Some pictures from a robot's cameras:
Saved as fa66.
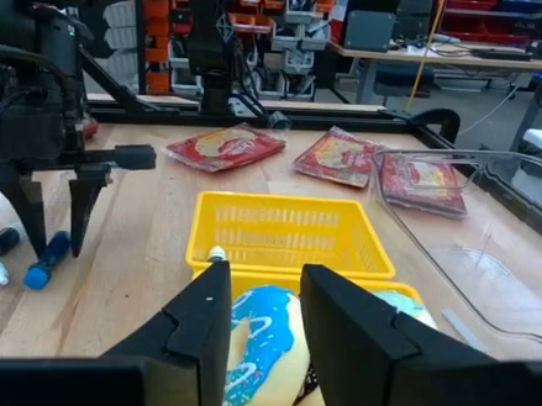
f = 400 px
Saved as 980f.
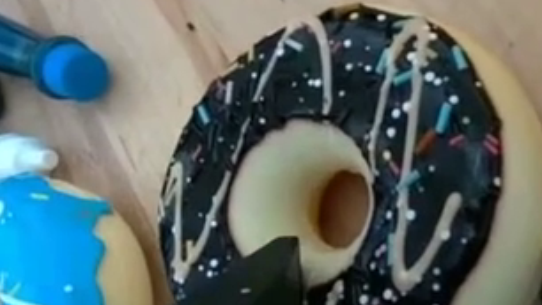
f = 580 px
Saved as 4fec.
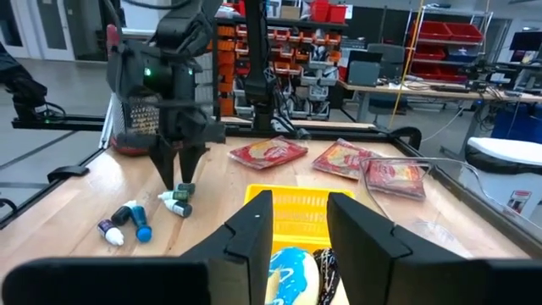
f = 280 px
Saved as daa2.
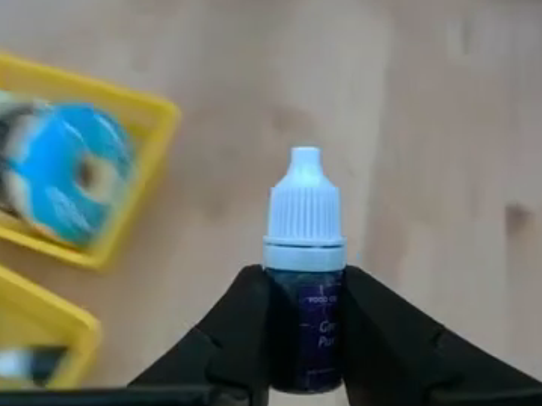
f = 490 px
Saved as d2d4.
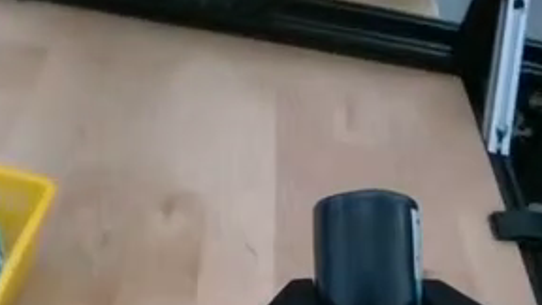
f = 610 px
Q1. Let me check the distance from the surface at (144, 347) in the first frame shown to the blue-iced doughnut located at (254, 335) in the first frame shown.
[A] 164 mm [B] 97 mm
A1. A

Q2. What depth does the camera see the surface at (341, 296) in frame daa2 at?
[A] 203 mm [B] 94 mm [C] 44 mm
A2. B

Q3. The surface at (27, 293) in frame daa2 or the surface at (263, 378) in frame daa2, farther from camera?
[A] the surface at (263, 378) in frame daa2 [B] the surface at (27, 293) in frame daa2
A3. B

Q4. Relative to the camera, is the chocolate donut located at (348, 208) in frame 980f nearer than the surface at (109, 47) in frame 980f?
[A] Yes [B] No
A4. A

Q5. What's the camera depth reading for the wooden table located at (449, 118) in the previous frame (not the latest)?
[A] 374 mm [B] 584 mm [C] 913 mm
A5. A

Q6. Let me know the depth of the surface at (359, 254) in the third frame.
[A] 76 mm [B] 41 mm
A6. A

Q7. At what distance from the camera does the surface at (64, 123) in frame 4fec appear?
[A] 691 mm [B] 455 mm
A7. A

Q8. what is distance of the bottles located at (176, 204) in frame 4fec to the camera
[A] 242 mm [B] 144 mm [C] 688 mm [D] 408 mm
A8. D

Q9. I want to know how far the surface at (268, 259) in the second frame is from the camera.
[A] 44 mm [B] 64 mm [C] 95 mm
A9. C

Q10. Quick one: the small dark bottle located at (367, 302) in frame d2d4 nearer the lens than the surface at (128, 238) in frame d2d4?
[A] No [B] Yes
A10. B

